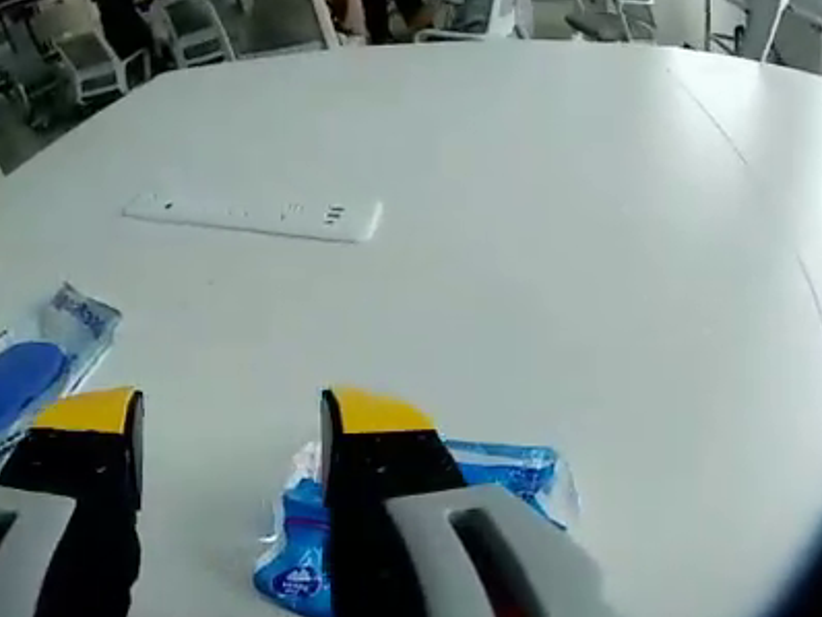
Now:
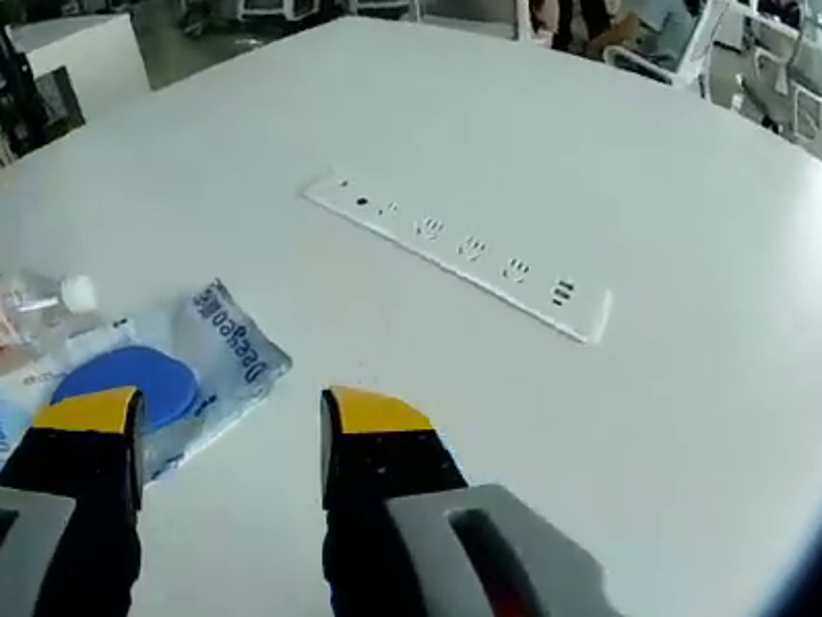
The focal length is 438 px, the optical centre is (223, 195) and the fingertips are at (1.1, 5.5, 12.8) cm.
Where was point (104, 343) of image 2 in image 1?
out of view
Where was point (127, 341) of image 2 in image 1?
[9, 344]
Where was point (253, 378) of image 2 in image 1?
[98, 334]
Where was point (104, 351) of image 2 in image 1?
out of view
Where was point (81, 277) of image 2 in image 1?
out of view
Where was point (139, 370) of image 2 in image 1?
[23, 361]
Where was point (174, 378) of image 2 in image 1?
[47, 355]
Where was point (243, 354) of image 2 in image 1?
[89, 322]
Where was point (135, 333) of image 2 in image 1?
[14, 337]
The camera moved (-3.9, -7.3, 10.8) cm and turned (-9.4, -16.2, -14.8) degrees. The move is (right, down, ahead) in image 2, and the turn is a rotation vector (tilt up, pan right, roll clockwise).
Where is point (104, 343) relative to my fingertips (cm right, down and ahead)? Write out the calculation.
Match in image 1: out of view, so can't triangulate
Depth by eye ~ 30.2 cm
Right of the camera ~ -8.8 cm
Down from the camera ~ 11.0 cm
From the fingertips = (right, down, depth) - fingertips = (-8.8, 11.0, 30.2) - (1.1, 5.5, 12.8) = (-9.9, 5.5, 17.4) cm
Between the fingers? no
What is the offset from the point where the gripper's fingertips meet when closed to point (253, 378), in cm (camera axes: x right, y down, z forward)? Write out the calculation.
Match in image 1: (98, 334)
Lens distortion: small
Corrected for the turn = (98, 334) rotated by (9.4, 16.2, 14.8) degrees = (206, 236)
Parallax in y = 236 - 378 = -142 px
Pixels from centre = 236 - 195 = 41 px
Depth = (focal length * move down - pixels from centre * move ahead) / parallax = (438 * (-7.3) - 41 * 10.8) / (-142) = (-3197.4 - 442.8) / (-142) = -3640.2 / (-142) = 25.6 cm
Right of the camera ~ 1.8 cm
Down from the camera ~ 11.5 cm
From the fingertips = (right, down, depth) - fingertips = (1.8, 11.5, 25.6) - (1.1, 5.5, 12.8) = (0.7, 6.0, 12.8) cm
Between the fingers? no
